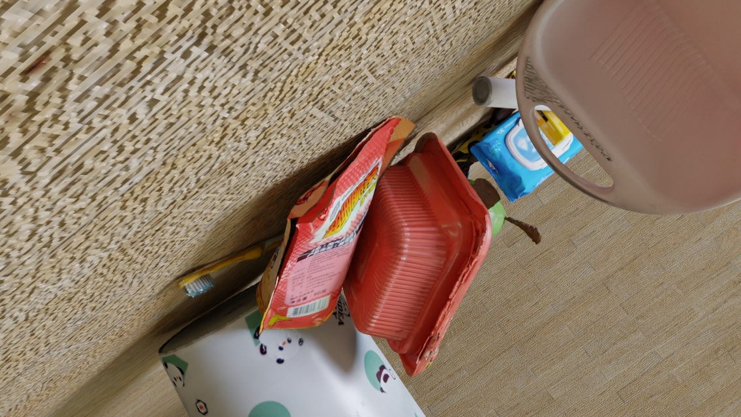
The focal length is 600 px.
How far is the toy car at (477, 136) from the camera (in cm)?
84.4
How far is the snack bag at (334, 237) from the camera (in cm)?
47.7
